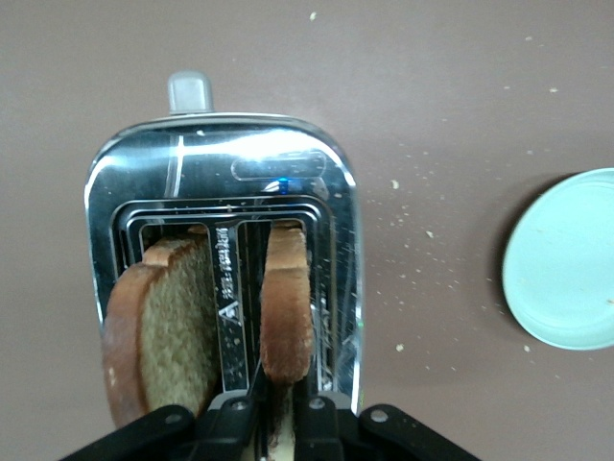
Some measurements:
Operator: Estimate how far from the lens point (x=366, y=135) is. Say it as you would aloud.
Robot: Fifteen inches
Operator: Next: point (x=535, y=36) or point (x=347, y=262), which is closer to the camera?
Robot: Point (x=347, y=262)
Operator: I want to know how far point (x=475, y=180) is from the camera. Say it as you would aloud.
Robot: Fifteen inches
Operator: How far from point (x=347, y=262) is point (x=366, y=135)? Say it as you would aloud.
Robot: Eight inches
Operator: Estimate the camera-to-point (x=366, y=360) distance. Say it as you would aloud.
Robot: Seventeen inches
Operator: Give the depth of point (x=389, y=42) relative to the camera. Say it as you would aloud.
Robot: Fourteen inches
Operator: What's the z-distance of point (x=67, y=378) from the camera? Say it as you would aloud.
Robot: Sixteen inches
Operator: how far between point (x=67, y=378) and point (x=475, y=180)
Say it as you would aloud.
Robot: Nineteen inches
